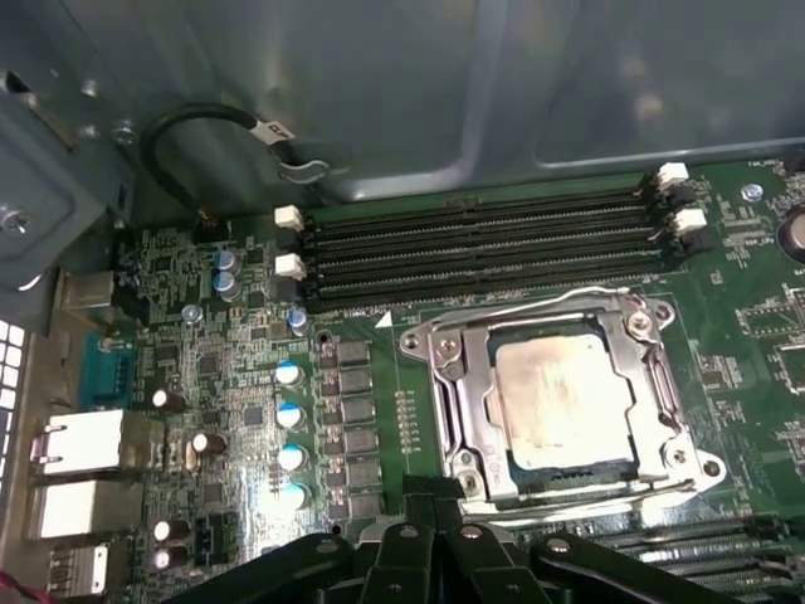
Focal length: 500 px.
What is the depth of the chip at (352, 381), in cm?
17.7
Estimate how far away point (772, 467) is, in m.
0.17
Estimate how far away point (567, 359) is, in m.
0.17
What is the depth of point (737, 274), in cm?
19.2
